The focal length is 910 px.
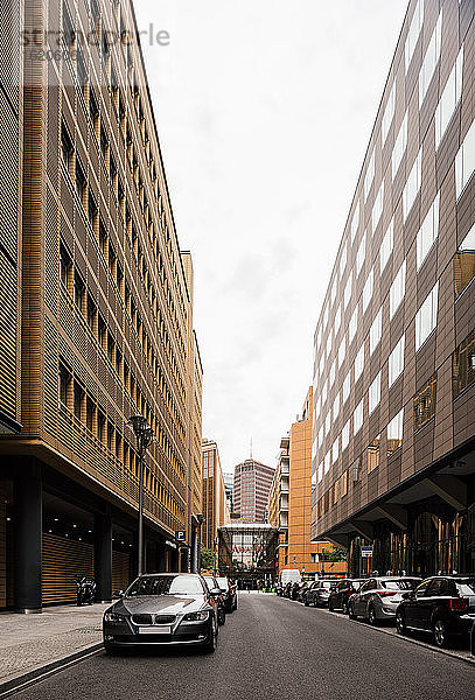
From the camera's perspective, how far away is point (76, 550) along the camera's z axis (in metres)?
36.8

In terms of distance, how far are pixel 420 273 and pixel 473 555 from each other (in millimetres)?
10320

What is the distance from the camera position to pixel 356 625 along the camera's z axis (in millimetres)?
25781

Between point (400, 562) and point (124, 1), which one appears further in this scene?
point (400, 562)

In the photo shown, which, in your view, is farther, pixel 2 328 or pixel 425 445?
pixel 425 445

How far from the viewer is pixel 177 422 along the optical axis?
2926 inches

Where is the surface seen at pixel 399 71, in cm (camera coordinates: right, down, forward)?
(708, -1214, 3981)

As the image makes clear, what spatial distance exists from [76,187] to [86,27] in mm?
5707

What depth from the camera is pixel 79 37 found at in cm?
2903

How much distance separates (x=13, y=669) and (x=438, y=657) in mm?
7655

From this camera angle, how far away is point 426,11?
33.7 meters

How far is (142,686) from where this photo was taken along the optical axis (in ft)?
34.5

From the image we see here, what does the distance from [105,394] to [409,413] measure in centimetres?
1189

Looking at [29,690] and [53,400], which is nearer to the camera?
[29,690]

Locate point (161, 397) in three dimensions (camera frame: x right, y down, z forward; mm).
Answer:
(-4836, 3013, 58188)

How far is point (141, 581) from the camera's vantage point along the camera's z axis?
16.6 meters

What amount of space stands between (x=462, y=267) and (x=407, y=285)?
9.24 meters

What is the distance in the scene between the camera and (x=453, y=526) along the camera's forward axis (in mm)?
35031

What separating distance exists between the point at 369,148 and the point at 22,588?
34171 mm

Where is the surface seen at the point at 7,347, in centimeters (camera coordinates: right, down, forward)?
(-526, -7, 2089)

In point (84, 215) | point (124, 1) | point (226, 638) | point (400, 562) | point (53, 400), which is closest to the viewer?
point (226, 638)

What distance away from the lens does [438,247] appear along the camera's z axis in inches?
1208

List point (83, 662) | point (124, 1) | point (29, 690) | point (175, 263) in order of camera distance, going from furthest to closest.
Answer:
point (175, 263), point (124, 1), point (83, 662), point (29, 690)
